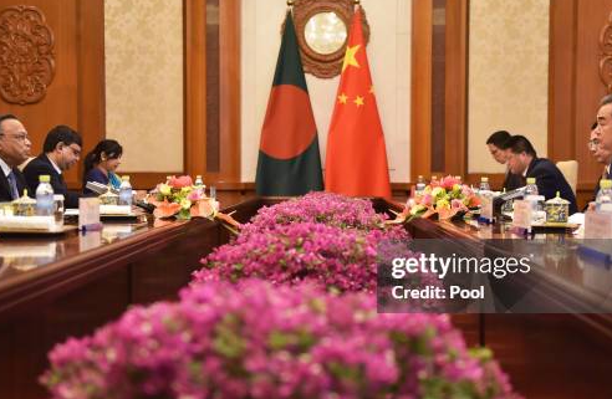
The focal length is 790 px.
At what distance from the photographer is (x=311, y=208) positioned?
286cm

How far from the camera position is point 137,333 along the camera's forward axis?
68cm

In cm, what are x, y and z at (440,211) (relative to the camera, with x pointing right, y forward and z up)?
(61, 356, -6)

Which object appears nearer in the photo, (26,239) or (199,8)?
(26,239)

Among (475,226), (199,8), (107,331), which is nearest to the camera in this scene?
(107,331)

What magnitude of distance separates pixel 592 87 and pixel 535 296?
5.61 m

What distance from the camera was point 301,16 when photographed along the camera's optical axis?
6.95m

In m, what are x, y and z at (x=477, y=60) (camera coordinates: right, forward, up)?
(1.47, 6.81, 1.20)

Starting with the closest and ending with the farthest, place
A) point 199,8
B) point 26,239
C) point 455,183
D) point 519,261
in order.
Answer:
point 519,261, point 26,239, point 455,183, point 199,8

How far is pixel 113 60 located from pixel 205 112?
0.92 m

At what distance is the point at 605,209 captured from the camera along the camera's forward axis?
7.23ft

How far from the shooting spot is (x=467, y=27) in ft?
22.3

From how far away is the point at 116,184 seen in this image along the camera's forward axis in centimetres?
546

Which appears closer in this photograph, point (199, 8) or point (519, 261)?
point (519, 261)

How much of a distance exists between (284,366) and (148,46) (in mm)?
6535

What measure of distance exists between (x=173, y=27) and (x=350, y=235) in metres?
5.26

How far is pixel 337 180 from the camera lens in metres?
6.85

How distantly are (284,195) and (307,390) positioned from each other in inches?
243

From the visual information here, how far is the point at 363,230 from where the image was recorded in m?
2.72

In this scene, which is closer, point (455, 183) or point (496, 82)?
point (455, 183)

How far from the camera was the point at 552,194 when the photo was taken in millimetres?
4765

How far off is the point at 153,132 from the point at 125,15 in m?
1.04

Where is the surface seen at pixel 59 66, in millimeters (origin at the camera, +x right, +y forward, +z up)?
(-2143, 6885, 1155)
